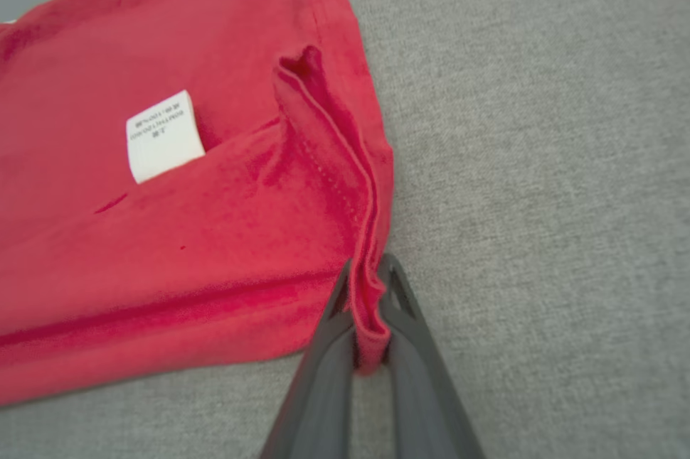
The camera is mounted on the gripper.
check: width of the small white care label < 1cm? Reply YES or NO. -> NO
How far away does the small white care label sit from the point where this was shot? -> I'd say 12.2cm.
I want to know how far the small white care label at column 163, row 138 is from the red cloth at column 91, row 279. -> Roughly 5.4cm.
